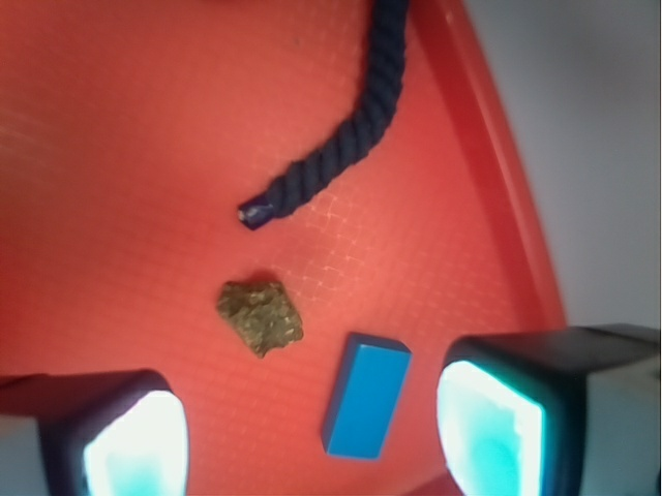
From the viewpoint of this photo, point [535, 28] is 14.3 cm away.
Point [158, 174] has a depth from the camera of 14.8 cm.
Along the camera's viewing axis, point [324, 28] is 15.0 cm out.
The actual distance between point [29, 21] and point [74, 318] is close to 13.6 cm.
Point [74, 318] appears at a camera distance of 15.2 cm.
